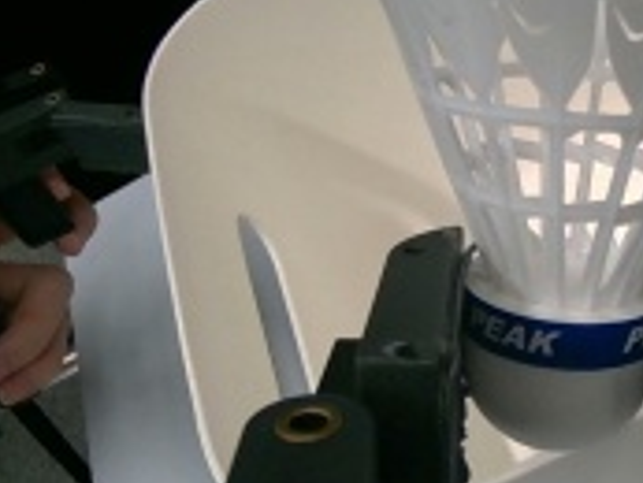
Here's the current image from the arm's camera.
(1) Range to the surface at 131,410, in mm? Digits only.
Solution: 387
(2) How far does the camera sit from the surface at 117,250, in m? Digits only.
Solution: 0.440
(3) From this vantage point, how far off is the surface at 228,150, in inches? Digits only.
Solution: 10.4
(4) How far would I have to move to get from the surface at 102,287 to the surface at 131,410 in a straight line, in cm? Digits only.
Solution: 7.4
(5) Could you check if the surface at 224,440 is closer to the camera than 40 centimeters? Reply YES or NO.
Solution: YES.
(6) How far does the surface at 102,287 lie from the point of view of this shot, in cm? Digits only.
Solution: 43.2
